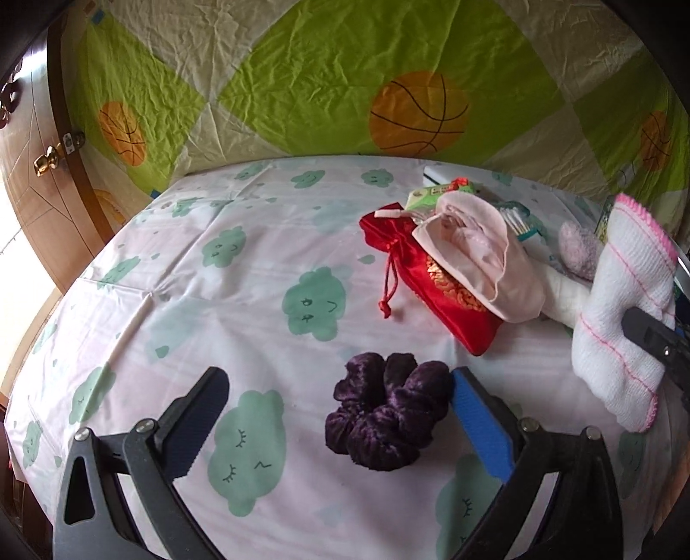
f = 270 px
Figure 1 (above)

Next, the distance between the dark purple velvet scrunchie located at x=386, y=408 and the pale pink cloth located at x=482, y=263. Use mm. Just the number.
97
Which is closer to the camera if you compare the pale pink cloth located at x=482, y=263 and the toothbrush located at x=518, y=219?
pale pink cloth
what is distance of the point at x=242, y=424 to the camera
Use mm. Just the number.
125
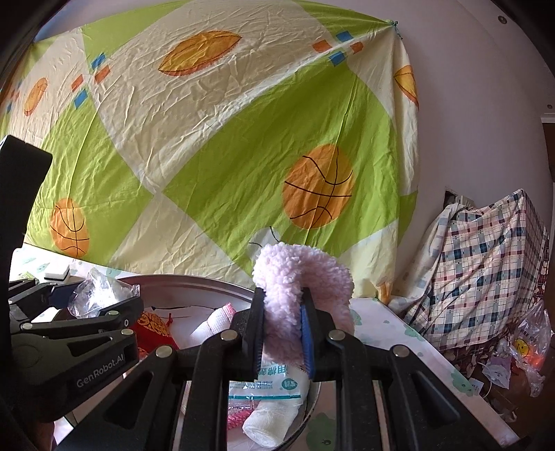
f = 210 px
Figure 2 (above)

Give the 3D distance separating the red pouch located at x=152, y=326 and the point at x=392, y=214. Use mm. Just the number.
425
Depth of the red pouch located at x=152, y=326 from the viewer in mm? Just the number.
161
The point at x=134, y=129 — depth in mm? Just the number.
285
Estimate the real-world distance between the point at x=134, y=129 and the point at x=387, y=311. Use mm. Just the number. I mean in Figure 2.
611
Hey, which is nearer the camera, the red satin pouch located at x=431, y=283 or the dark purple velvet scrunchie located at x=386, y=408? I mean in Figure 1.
dark purple velvet scrunchie
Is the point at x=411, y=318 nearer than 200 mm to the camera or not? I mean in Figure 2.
no
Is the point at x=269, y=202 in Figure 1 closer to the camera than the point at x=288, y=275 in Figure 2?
no
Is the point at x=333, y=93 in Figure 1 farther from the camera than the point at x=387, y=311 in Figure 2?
no
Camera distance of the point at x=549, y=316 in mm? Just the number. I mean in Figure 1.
136
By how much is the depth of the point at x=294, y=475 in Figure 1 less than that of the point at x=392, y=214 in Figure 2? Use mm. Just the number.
273
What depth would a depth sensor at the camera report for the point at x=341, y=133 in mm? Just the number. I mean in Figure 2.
361
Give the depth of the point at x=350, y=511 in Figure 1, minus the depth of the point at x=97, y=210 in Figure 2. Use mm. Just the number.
-218
